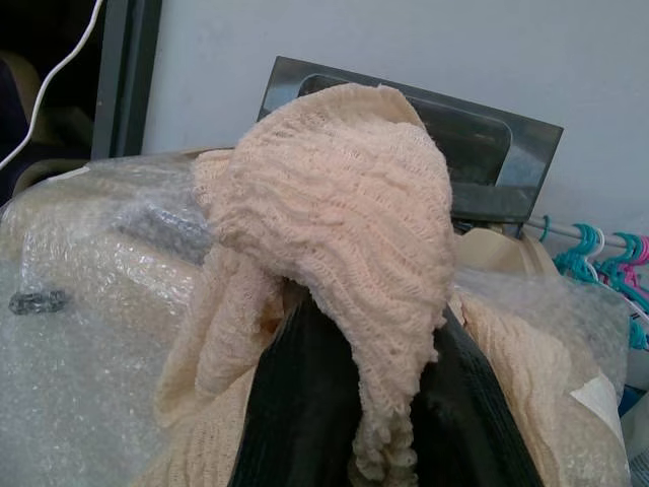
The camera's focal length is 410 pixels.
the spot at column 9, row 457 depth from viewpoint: 31.4 cm
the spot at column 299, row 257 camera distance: 6.5 cm
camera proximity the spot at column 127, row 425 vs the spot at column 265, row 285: the spot at column 265, row 285
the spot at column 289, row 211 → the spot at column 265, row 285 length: 1.9 cm
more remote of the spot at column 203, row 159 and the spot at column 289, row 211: the spot at column 203, row 159
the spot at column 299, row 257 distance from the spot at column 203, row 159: 4.4 cm
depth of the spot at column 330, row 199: 6.8 cm
